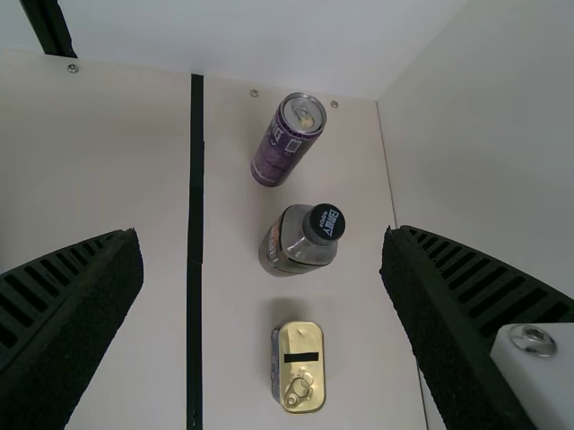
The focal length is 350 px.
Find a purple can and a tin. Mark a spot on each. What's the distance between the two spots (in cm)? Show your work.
Purple can: pixel (300, 118), depth ≈ 38.9 cm
Tin: pixel (298, 363), depth ≈ 41.0 cm
Gap in the image plane ≈ 27.9 cm
Depth gap = 41.0 - 38.9 = 2.1 cm
Distance = √(gap in the image plane² + depth gap²) = √(27.9² + 2.1²) = 28.0 cm
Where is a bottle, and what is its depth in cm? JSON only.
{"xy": [300, 242], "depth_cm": 36.0}
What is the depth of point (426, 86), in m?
0.515
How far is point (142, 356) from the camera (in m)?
0.403
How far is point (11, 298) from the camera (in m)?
0.073
